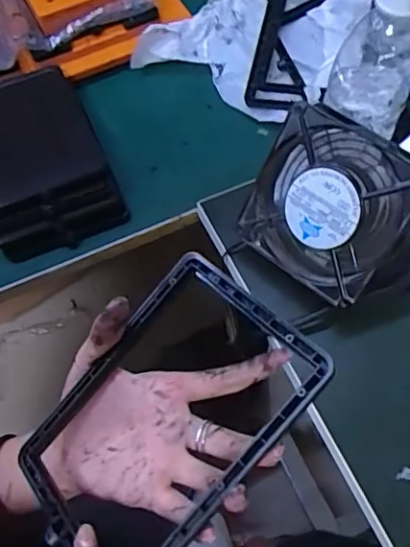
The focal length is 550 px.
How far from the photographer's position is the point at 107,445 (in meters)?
0.329

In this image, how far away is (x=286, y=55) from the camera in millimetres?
588

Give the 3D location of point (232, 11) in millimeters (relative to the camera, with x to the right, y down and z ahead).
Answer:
(31, -291, 619)

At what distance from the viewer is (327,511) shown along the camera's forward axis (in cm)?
94.0

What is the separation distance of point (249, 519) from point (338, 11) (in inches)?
34.99

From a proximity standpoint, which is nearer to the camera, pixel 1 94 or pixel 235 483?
pixel 235 483

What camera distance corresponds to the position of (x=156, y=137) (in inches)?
22.45

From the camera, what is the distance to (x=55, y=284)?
121.2 centimetres

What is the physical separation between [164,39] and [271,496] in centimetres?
84.4

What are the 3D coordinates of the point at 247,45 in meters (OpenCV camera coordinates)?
(0.046, -0.247, 0.601)

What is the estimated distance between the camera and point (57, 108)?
1.915 feet

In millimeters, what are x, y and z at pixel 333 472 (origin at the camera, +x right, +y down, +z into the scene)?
(256, 396, 1063)

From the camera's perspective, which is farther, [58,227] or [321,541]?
[321,541]

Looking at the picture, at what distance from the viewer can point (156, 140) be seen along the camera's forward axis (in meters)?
0.569

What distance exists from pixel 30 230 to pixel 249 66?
0.289 m

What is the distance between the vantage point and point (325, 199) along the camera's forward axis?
0.410 metres

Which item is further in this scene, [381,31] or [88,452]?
[381,31]

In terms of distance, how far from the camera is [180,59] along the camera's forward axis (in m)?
0.608

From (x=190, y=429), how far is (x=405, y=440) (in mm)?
190

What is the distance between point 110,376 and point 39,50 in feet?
1.311

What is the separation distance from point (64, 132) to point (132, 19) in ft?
0.479

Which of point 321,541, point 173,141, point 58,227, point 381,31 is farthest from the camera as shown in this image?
point 321,541

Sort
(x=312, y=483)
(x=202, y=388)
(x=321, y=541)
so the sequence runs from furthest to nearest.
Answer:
1. (x=312, y=483)
2. (x=321, y=541)
3. (x=202, y=388)
